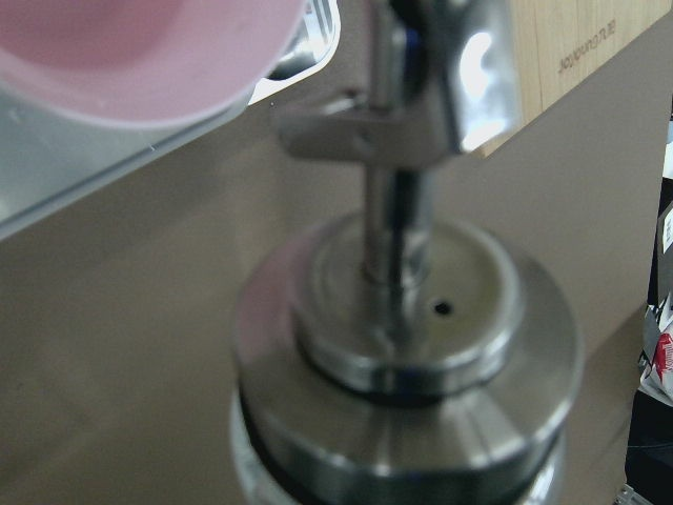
Which is further into the scene, point <267, 340> or point <594, 275>? point <594, 275>
How much distance separates the camera from point <224, 306>? [cm] Just the number. 26.9
Say the depth of point <104, 355>. [cm] Just the number. 23.8
For this image, determine the depth of point <82, 60>. [cm] Just the number. 13.7
Looking at this photo, what's the depth of point <179, 24>? [cm] Just the number. 13.2
